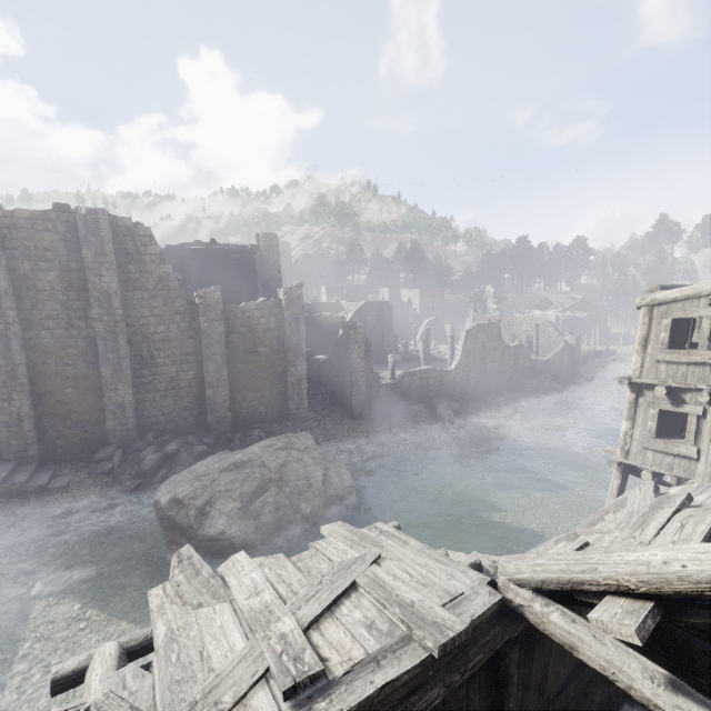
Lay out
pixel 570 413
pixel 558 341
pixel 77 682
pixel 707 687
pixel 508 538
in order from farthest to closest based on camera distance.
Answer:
1. pixel 558 341
2. pixel 570 413
3. pixel 508 538
4. pixel 707 687
5. pixel 77 682

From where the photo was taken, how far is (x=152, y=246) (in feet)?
63.3

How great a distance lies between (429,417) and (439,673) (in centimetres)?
2491

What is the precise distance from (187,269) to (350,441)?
18.7 m

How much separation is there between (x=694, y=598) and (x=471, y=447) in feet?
72.1

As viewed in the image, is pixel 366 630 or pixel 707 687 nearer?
pixel 366 630

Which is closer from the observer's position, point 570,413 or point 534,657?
point 534,657

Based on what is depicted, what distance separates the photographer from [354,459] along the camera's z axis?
72.5 feet

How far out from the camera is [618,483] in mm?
12242

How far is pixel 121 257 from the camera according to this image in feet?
61.6

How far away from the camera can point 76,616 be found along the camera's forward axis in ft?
36.5

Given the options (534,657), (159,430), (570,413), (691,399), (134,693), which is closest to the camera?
(134,693)

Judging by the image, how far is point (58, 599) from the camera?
1170 centimetres

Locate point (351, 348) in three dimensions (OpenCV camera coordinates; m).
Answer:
(-0.28, -0.52, 25.73)

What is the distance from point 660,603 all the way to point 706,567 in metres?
0.75

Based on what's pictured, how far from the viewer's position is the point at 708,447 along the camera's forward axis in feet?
32.9

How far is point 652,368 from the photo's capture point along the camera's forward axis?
11.3m

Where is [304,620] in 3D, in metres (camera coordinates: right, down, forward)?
(-0.63, 3.28, 4.40)

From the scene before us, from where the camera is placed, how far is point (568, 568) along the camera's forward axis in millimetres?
4184

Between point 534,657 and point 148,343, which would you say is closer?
point 534,657

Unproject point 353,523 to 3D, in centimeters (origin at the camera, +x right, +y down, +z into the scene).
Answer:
(-8, 762, 1609)

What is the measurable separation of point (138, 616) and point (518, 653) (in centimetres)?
1170

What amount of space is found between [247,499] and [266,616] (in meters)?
10.5
